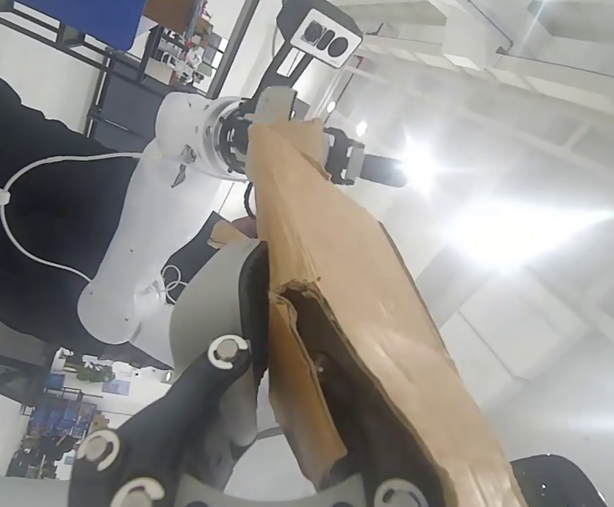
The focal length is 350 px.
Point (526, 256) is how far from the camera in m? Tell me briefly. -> Close to 4.90 metres.
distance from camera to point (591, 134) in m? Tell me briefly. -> 4.75 metres or so.
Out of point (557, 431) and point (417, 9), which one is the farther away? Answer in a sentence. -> It's point (417, 9).
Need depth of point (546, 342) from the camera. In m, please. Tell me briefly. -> Depth: 4.46 metres.
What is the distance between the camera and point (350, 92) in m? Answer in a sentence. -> Point (350, 92) sits about 7.22 metres away.
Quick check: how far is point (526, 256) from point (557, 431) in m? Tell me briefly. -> Straight line: 2.18 metres.
